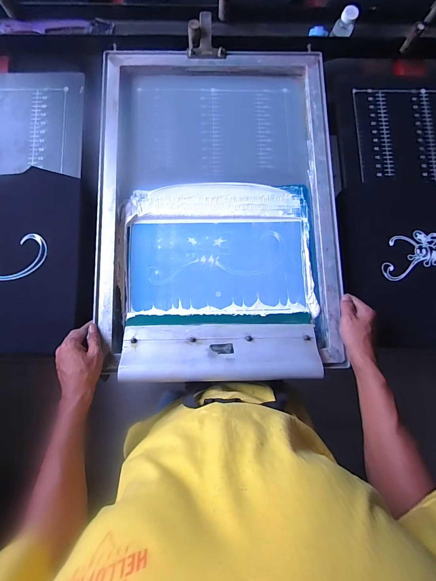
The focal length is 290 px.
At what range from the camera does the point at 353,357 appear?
1.627 feet

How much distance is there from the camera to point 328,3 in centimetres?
68.1

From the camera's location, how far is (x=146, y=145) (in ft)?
1.957

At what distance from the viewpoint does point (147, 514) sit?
0.247 metres

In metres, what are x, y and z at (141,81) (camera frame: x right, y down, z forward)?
(-0.162, -0.443, 0.604)

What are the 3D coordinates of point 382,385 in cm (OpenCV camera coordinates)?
(25.2, 14.4, 46.1)

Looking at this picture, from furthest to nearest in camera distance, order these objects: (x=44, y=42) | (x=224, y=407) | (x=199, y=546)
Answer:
(x=44, y=42)
(x=224, y=407)
(x=199, y=546)

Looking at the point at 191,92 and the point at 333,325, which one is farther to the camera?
the point at 191,92

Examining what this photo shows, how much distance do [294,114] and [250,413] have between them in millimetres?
605

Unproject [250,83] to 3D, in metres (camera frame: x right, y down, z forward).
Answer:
(0.070, -0.453, 0.632)

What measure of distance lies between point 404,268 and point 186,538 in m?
0.598

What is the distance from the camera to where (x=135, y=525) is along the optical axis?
0.238 meters

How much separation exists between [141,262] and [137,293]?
62 mm

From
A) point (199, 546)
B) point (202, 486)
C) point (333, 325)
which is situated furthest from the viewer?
point (333, 325)

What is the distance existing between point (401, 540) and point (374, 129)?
2.313 feet

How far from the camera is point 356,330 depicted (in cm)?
49.7

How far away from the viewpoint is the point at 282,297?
1.902 feet

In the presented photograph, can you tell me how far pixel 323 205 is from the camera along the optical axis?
0.581 meters

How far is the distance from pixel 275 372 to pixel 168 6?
794 millimetres

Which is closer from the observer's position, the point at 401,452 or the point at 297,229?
the point at 401,452

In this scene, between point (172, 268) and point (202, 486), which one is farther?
point (172, 268)

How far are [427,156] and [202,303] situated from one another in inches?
22.59

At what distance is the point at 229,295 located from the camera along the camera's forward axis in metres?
0.578
